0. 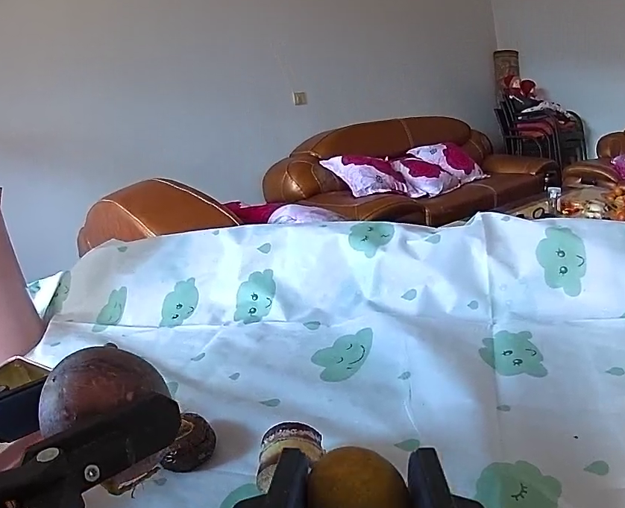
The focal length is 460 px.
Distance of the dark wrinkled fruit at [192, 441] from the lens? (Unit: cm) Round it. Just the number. 24
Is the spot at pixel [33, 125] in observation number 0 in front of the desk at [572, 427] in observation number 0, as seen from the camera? no
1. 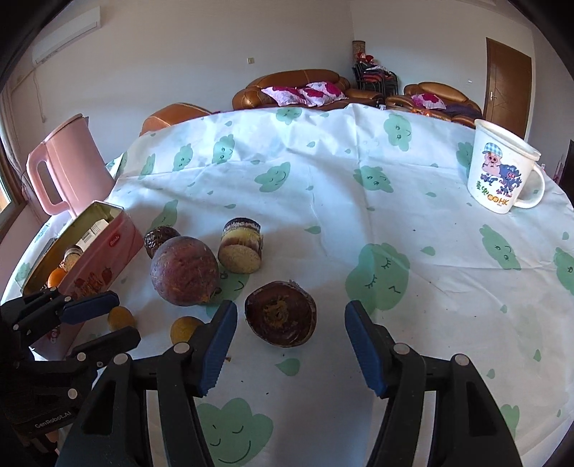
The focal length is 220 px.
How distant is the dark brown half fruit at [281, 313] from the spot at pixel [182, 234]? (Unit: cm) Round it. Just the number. 15
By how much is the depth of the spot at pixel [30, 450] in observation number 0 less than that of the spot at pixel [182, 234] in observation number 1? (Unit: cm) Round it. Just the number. 11
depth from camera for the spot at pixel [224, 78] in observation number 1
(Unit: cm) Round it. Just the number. 198
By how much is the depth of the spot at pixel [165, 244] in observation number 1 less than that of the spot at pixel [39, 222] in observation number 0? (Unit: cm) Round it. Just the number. 204
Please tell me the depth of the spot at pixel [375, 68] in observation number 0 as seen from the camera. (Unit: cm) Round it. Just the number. 336
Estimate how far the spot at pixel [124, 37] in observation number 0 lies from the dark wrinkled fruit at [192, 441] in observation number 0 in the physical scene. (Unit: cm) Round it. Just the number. 270
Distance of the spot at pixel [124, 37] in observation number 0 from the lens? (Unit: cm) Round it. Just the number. 230
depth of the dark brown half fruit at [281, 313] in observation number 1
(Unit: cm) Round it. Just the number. 12
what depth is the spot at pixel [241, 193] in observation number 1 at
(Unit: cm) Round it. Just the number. 25
